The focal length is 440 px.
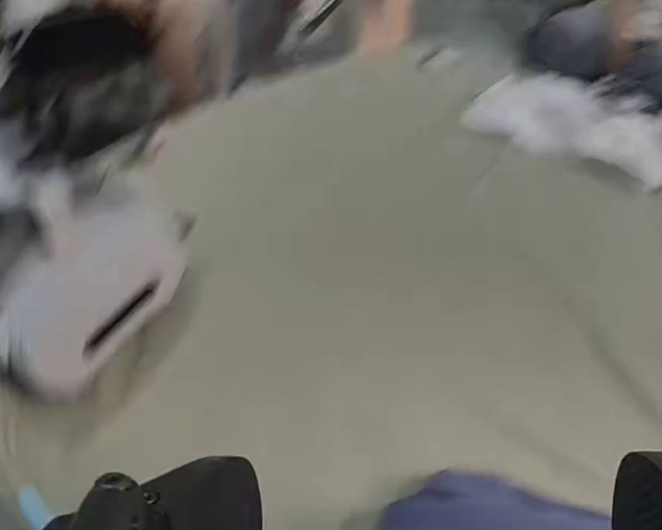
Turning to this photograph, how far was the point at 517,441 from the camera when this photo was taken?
0.270 meters

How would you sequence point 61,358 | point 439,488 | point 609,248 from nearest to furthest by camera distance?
point 439,488
point 61,358
point 609,248

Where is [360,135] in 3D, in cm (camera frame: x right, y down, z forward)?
(3.7, -18.5, 60.4)

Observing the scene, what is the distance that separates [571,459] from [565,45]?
0.986m

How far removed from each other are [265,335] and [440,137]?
0.410m

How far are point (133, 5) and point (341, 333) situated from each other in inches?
45.19

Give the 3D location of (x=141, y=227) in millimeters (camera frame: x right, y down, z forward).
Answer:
(-142, -27, 310)

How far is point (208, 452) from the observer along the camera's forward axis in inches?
10.76

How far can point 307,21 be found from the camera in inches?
61.32

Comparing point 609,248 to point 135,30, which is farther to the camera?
point 135,30

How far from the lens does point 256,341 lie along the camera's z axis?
344mm

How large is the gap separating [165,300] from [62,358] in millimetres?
96

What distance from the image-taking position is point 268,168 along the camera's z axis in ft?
1.758

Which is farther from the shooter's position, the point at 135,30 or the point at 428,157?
the point at 135,30

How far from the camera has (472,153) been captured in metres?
0.567

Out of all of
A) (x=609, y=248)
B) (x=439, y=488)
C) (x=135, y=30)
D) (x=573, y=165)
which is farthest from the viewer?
(x=135, y=30)

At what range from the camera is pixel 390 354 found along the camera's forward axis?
332 millimetres

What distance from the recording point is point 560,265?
0.401 m

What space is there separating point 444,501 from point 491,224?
0.308m

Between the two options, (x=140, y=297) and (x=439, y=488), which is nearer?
(x=439, y=488)

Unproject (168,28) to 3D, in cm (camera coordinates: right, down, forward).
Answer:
(-49.4, -65.1, 108.8)

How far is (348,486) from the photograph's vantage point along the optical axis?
257 mm

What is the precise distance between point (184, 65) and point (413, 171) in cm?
102.0
